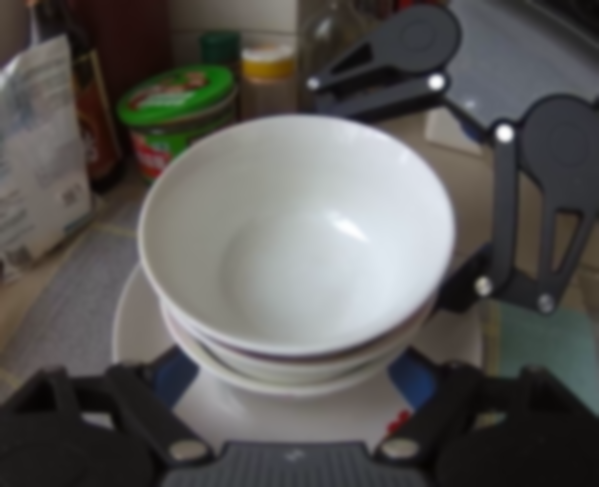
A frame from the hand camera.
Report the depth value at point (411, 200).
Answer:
5.1 in.
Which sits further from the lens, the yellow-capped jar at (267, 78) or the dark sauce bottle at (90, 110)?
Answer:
The yellow-capped jar.
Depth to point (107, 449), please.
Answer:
2.1 in.
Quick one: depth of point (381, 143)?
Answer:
5.4 in.
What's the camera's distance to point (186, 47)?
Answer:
13.2 in.
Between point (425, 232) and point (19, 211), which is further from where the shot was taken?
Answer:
Point (19, 211).
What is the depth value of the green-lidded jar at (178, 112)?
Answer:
9.5 in.
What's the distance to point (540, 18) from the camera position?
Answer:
3.9 in.
